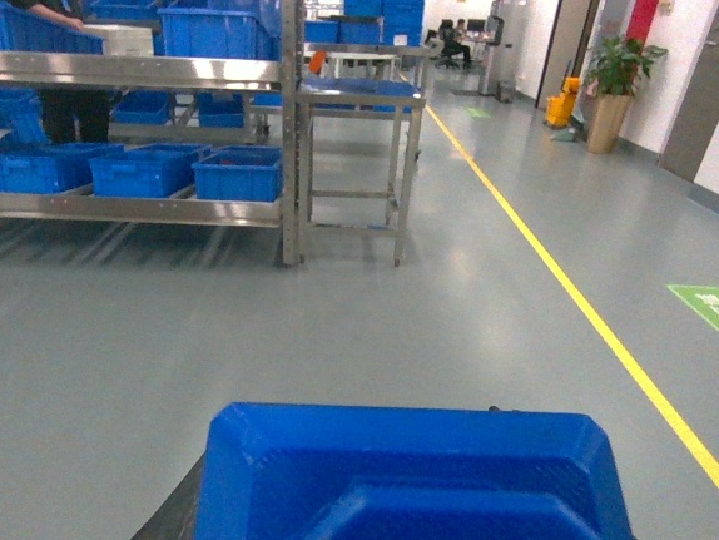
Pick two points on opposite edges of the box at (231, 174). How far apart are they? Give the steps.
Real span ≈ 35.9 cm
Endpoints: (195, 173), (280, 176)
Apparent span = √((280 − 195)² + (176 − 173)²) = 85 px
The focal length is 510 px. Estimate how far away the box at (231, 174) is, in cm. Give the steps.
Distance from the camera = focal length × real span ÷ apparent span = 510 × 35.9 ÷ 85 = 215.4 cm
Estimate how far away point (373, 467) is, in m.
0.065
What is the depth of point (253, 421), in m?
0.069
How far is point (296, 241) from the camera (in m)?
2.425
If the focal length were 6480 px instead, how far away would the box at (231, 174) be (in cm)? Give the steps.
Distance from the camera = focal length × real span ÷ apparent span = 6480 × 35.9 ÷ 85 = 2736.8 cm
